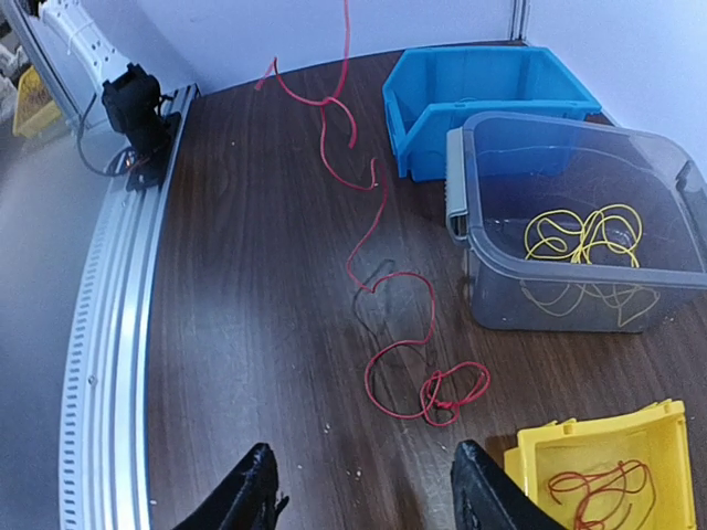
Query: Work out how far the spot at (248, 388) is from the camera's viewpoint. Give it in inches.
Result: It's 12.8 in away.
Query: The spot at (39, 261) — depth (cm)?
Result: 45.2 cm from the camera.
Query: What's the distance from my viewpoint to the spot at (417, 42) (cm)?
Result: I'd say 68.6 cm.
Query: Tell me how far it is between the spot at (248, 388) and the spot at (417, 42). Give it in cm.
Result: Estimated: 71.5 cm.
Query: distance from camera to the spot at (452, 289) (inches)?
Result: Around 14.1 in.
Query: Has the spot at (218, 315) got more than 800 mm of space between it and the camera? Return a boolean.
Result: false
